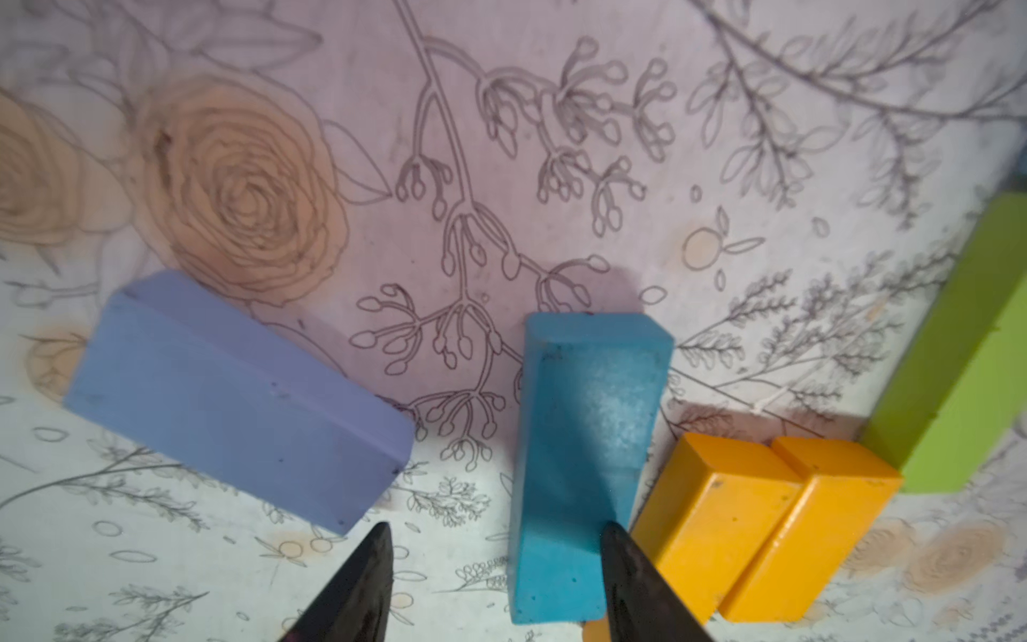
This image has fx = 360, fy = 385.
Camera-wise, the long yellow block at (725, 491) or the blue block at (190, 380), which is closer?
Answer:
the blue block
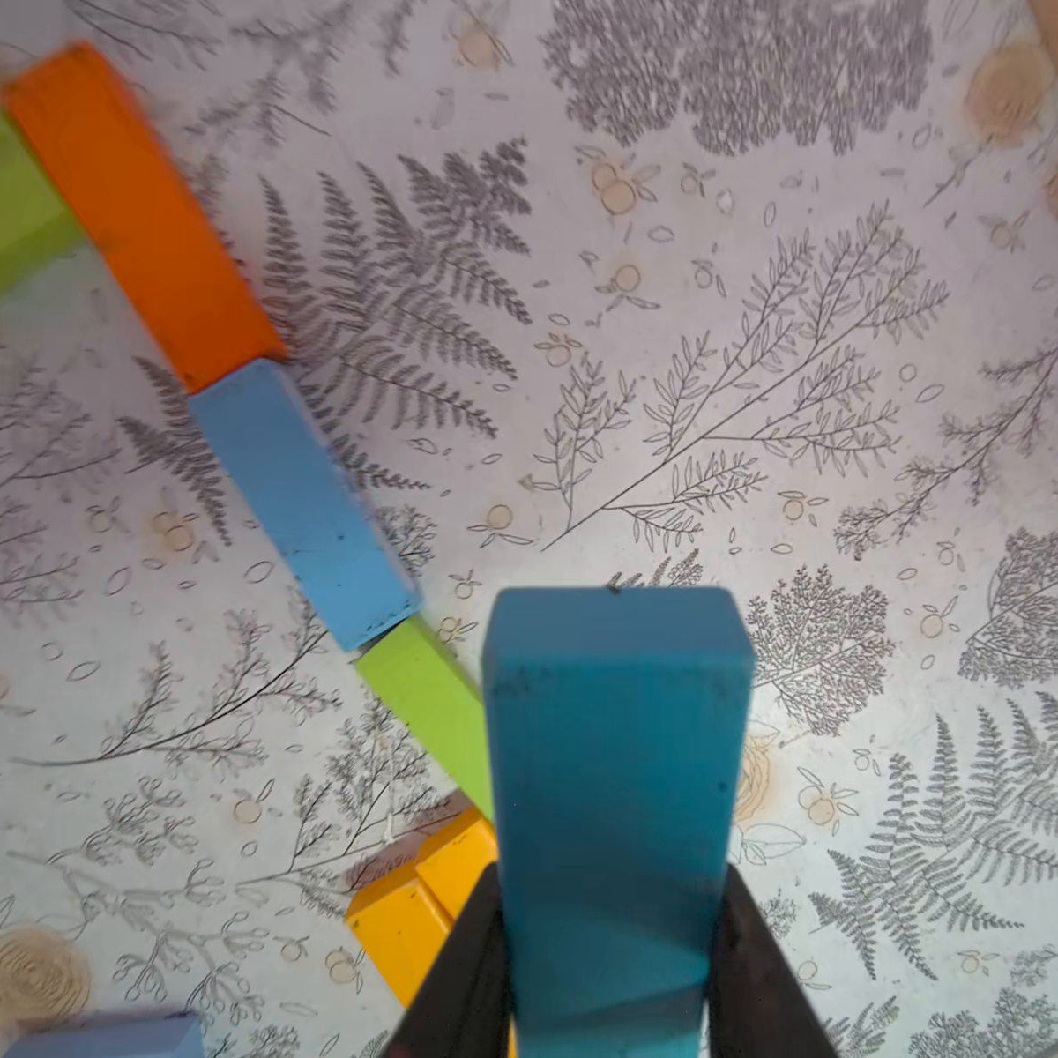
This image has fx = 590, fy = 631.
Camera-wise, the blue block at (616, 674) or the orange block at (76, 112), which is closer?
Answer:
the blue block
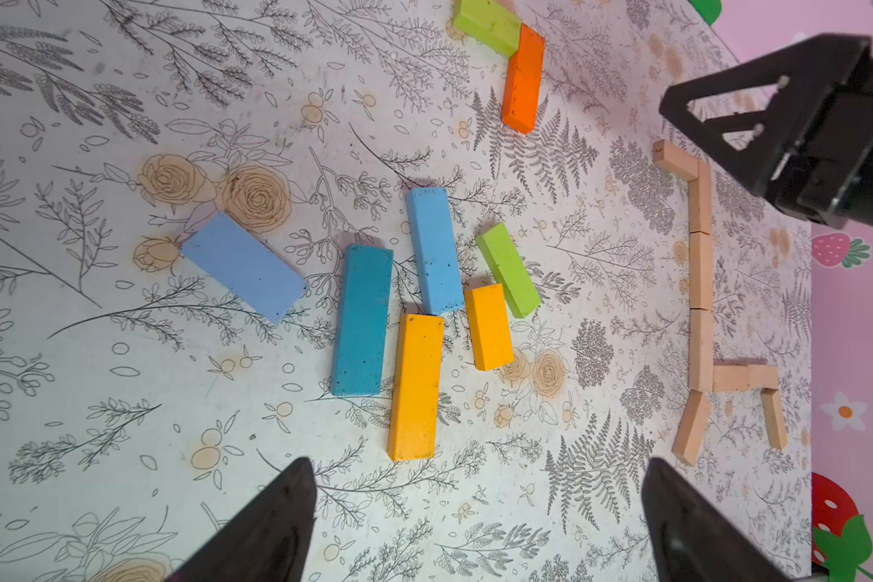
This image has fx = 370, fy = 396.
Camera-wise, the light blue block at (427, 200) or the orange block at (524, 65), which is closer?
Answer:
the light blue block
